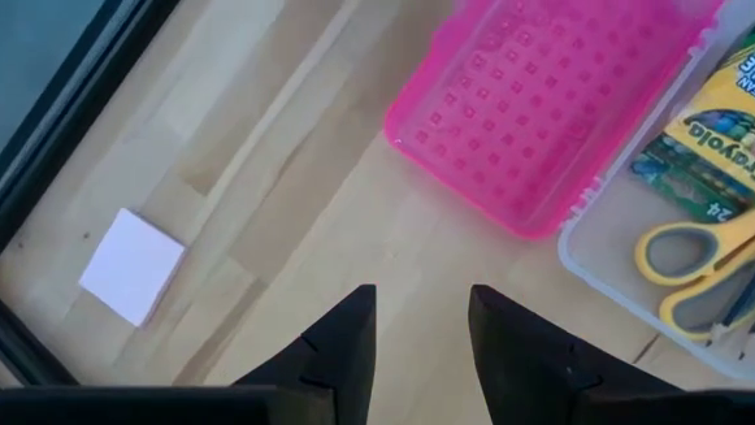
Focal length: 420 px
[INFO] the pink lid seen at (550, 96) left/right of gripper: right
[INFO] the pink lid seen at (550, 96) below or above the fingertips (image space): above
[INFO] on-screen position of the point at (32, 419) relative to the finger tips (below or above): below
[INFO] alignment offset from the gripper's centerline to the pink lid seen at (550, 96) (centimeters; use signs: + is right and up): 10.9, 4.8
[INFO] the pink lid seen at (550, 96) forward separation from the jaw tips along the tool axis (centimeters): 22.1
